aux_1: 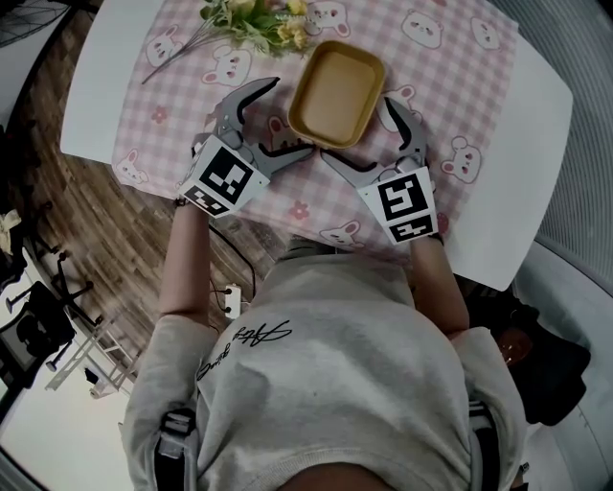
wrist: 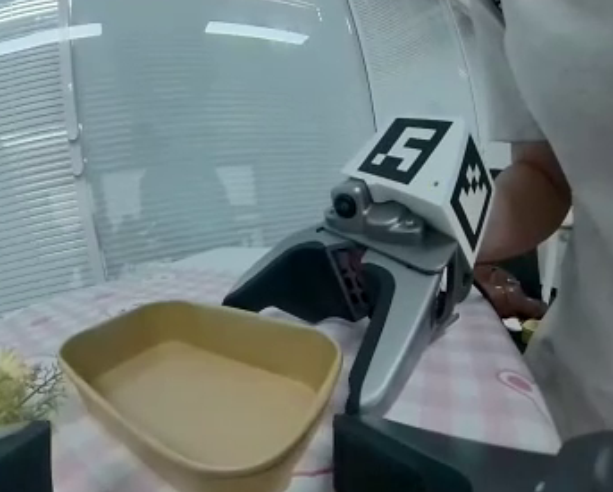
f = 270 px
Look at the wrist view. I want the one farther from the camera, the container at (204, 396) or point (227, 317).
Checking the container at (204, 396) against point (227, 317), the farther from the camera turns out to be point (227, 317).
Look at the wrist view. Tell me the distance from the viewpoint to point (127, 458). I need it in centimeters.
The estimated depth of point (127, 458) from the camera is 9.3 cm.
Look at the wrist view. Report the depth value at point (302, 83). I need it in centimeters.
Point (302, 83) lies at roughly 95.3 cm from the camera.
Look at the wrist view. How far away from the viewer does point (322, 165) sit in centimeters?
The distance between the lens and point (322, 165) is 102.5 cm.
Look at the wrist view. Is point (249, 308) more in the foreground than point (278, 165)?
Yes
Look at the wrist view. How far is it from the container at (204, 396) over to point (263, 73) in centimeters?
Between the container at (204, 396) and point (263, 73), the distance is 98.2 cm.
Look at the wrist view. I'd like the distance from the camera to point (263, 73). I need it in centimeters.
The estimated depth of point (263, 73) from the camera is 85.9 cm.
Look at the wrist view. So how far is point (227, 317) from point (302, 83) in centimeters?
The distance from point (227, 317) to point (302, 83) is 99.8 cm.
